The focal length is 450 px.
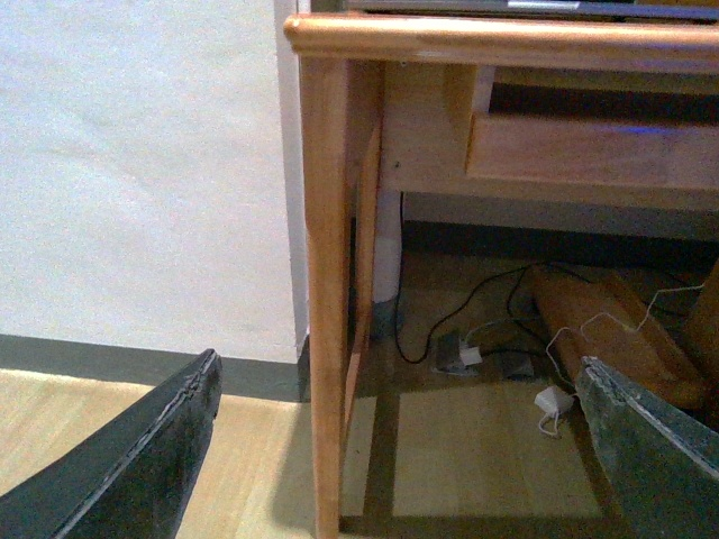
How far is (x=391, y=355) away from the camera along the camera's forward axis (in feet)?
3.650

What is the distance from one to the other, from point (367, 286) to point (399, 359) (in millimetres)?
215

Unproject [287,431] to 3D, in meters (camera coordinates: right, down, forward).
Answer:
(-0.147, 0.318, 0.911)

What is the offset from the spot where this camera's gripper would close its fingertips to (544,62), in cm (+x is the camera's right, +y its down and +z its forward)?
(11.3, -16.1, 19.0)

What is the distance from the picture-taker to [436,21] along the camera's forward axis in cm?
29.1

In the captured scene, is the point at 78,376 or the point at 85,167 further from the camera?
the point at 78,376

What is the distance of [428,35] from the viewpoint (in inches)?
11.40

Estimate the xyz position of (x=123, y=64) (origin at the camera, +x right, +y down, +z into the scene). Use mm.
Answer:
(-337, -302, 635)

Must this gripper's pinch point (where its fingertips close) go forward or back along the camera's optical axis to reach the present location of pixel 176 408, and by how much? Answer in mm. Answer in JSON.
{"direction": "back", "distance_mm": 22}

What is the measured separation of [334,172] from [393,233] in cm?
59.6

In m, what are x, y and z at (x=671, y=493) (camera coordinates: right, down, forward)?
(0.053, 0.037, 0.075)

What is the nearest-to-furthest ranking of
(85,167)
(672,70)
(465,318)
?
(672,70)
(85,167)
(465,318)

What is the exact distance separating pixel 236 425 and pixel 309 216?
0.661 metres

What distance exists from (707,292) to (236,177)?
1.053 metres

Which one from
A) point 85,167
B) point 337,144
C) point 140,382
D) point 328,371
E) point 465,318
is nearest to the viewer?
point 337,144

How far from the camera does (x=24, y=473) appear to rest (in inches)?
32.28

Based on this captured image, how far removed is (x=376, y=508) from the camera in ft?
2.576

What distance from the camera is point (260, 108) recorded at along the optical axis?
2.119 ft

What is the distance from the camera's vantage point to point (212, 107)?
0.653 metres

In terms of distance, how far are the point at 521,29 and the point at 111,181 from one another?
26.96 inches

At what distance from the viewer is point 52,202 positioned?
774mm

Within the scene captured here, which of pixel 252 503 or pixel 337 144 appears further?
pixel 252 503

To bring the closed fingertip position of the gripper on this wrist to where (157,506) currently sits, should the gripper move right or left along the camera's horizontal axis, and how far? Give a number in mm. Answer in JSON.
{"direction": "left", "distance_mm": 43}

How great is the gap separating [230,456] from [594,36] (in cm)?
86.3

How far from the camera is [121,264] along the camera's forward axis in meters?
0.826

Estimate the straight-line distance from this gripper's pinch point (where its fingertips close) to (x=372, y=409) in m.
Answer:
0.907
